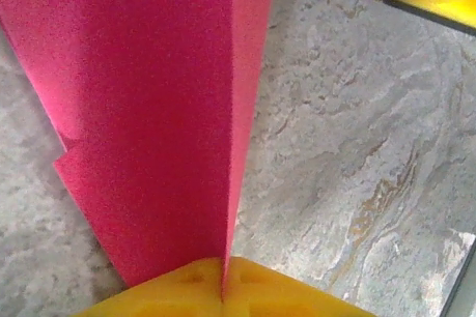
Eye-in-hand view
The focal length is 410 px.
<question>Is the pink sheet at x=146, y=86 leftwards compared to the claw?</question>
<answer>yes</answer>
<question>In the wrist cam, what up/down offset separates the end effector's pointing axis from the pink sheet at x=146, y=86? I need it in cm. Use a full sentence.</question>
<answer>In the tool frame, the up-or-down offset from the tool line to the pink sheet at x=146, y=86 is 4.7cm up.</answer>
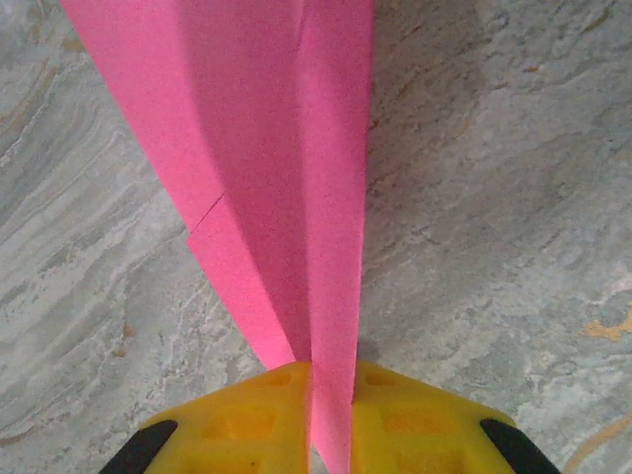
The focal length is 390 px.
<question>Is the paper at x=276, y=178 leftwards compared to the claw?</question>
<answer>yes</answer>
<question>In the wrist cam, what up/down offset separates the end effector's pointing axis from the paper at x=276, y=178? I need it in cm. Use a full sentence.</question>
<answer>In the tool frame, the up-or-down offset from the tool line to the paper at x=276, y=178 is 4.3cm up.</answer>
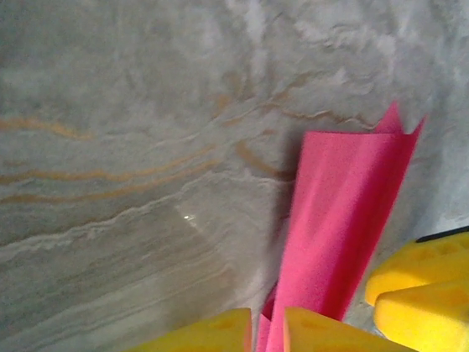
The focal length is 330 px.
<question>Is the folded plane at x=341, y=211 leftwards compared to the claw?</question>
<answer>no</answer>
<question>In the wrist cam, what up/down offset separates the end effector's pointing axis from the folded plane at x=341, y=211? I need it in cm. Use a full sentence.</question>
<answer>In the tool frame, the up-or-down offset from the tool line to the folded plane at x=341, y=211 is 1.7cm up.</answer>
